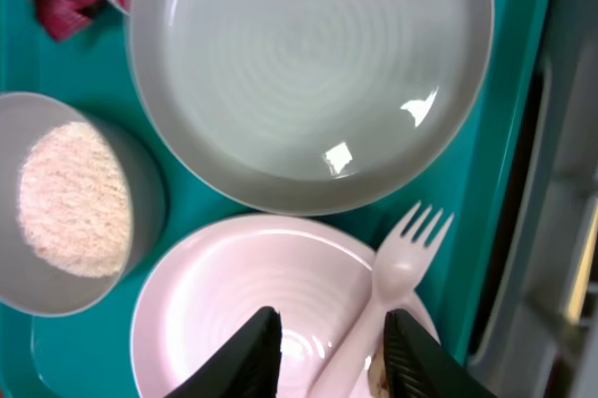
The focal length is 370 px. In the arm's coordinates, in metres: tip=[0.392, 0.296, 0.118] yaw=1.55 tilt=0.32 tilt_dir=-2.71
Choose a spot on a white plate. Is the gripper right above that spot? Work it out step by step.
White plate: pixel (280, 262)
Going straight down, the gripper lands at: (362, 222)
Error right in the image ≈ -0.048 m
Error up in the image ≈ -0.026 m
Image right, in the arm's axes = (cos(yaw), sin(yaw)) = (cos(1.55), sin(1.55)) = (0.021, 1.000)
Image up, in the arm's axes = (-sin(yaw), cos(yaw)) = (-1.000, 0.021)
Move = error right · image right + error up · image up = -0.048 · (0.021, 1.000) + (-0.026) · (-1.000, 0.021) = (0.025, -0.049) m
Target = tip + move = (0.392, 0.296) + (0.025, -0.049) = (0.417, 0.247) m
Length of the move = √(0.025² + (-0.049)²) = 0.055 m
Lined up (within 0.02 m)? 0.055 ≥ 0.02, so no
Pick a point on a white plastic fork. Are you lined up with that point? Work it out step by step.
White plastic fork: pixel (404, 257)
Going straight down, the gripper lands at: (362, 222)
Error right in the image ≈ 0.023 m
Error up in the image ≈ -0.012 m
Image right, in the arm's axes = (cos(yaw), sin(yaw)) = (cos(1.55), sin(1.55)) = (0.021, 1.000)
Image up, in the arm's axes = (-sin(yaw), cos(yaw)) = (-1.000, 0.021)
Move = error right · image right + error up · image up = 0.023 · (0.021, 1.000) + (-0.012) · (-1.000, 0.021) = (0.012, 0.023) m
Target = tip + move = (0.392, 0.296) + (0.012, 0.023) = (0.404, 0.319) m
Length of the move = √(0.012² + 0.023²) = 0.026 m
Lined up (within 0.02 m)? 0.026 ≥ 0.02, so no
